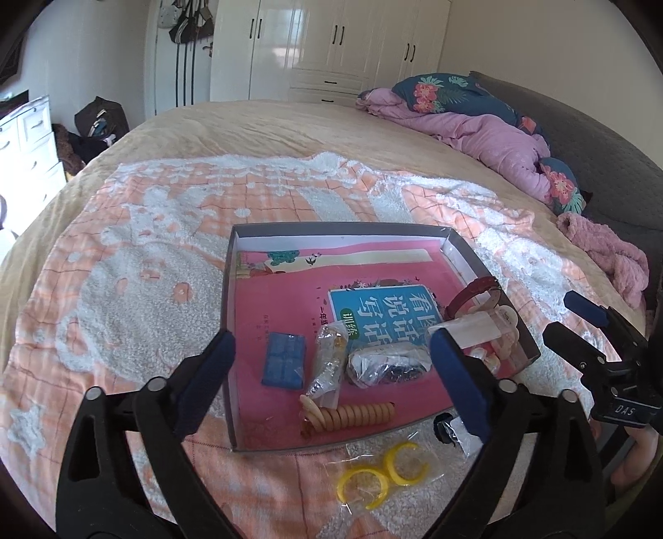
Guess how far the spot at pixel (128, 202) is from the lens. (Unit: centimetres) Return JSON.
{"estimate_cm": 32.6}
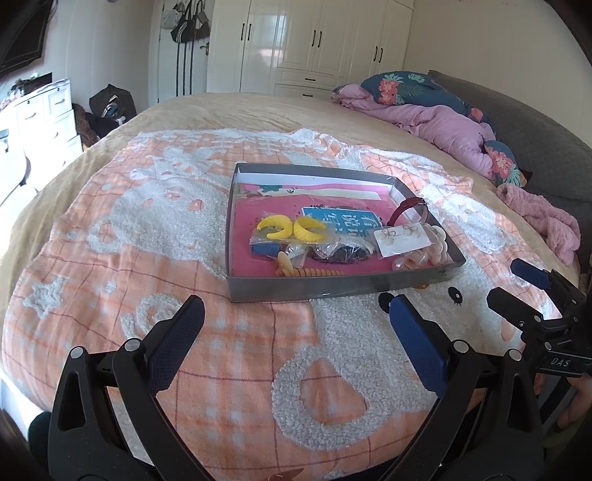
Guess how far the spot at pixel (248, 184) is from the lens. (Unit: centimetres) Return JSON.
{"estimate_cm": 36.5}
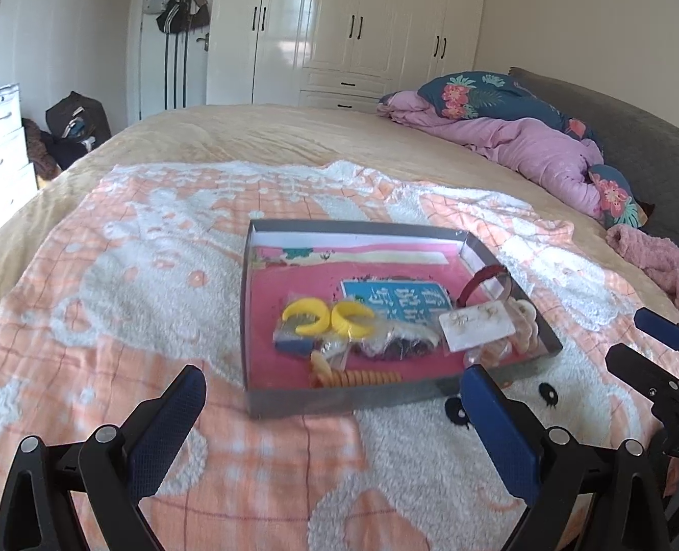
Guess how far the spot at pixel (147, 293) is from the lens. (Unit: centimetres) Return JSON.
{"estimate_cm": 28.1}
